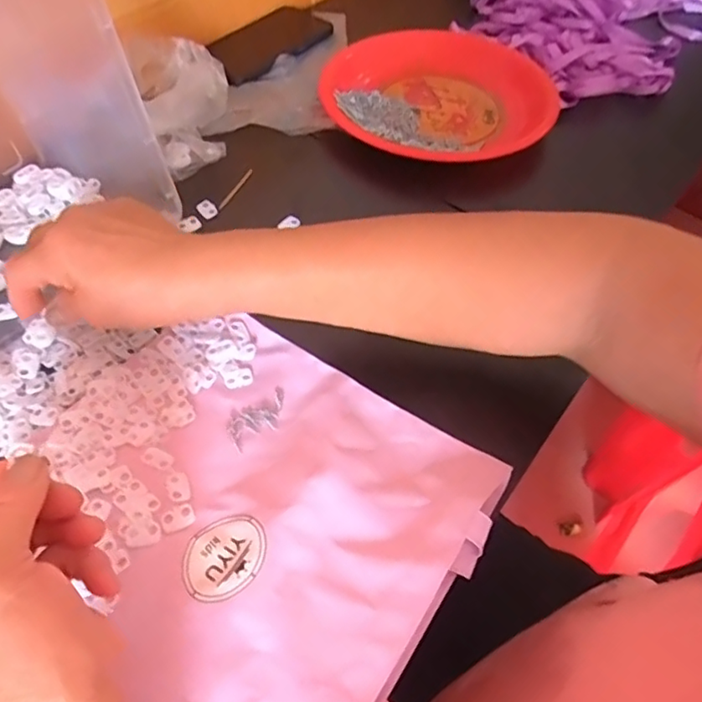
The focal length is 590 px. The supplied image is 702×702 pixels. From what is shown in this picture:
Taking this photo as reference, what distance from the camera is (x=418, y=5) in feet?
3.412

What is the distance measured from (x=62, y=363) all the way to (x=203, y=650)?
0.210 metres

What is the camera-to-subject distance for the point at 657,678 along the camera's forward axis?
226 millimetres

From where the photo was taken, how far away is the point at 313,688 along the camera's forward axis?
0.267 metres

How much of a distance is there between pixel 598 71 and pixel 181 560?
62.2cm

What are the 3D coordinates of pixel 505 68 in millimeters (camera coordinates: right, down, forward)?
(163, -298, 623)

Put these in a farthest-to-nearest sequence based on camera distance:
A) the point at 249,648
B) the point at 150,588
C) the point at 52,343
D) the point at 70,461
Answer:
the point at 52,343 > the point at 70,461 > the point at 150,588 > the point at 249,648

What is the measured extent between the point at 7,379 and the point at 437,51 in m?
0.540

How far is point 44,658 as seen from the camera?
205mm

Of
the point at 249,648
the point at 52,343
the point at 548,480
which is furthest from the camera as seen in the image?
the point at 548,480

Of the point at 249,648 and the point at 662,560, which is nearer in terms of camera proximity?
the point at 249,648

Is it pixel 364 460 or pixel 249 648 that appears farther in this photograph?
pixel 364 460

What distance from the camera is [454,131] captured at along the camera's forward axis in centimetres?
57.6

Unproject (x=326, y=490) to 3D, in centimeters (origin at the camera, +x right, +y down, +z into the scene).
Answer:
(-1.4, 7.7, 32.7)

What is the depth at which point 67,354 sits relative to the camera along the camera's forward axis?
394mm

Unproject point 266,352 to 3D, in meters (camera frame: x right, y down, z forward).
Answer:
(-0.058, 0.001, 0.407)

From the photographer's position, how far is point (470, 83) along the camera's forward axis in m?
0.631

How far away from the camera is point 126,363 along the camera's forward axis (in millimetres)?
389

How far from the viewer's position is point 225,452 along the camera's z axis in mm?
360

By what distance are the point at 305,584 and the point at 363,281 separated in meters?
0.162

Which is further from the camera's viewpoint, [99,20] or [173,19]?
[173,19]

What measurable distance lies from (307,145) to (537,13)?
0.331 m

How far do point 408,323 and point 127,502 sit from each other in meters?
0.190
